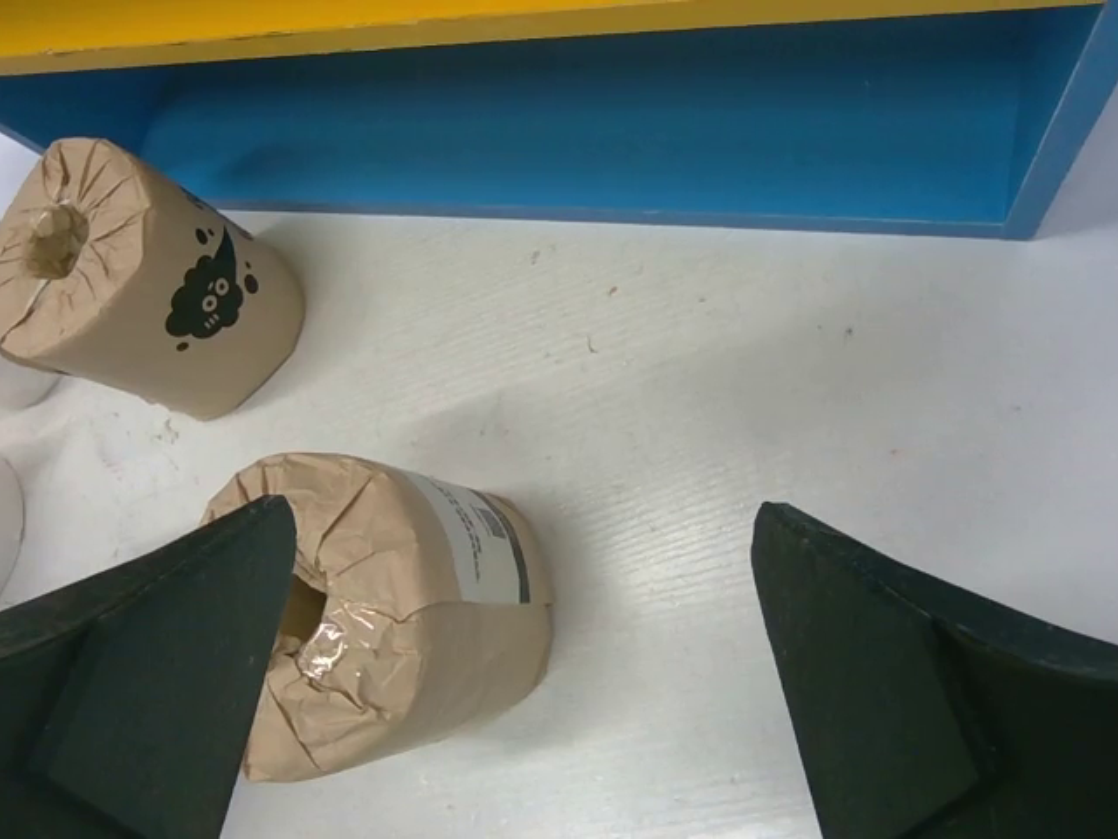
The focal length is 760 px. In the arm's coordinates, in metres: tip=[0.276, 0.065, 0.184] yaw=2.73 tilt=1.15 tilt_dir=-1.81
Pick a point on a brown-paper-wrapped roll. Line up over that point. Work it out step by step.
Brown-paper-wrapped roll: at (414, 630)
Spot straight below the gripper: (687, 565)
Gap right in the picture ≈ -0.062 m
Gap up in the picture ≈ -0.025 m
Picture right, in the arm's axes = (cos(yaw), sin(yaw)) = (cos(2.73), sin(2.73)) = (-0.916, 0.400)
Picture up, in the arm's axes = (-sin(yaw), cos(yaw)) = (-0.400, -0.916)
Move = gap right × picture right + gap up × picture up = -0.062 × (-0.916, 0.400) + (-0.025) × (-0.400, -0.916) = (0.067, -0.002) m
New position = tip + move = (0.276, 0.065) + (0.067, -0.002) = (0.343, 0.063) m
Length of the move = √(0.067² + (-0.002)²) = 0.067 m
Lined up before moving (within 0.02 m)? 0.067 ≥ 0.02, so no
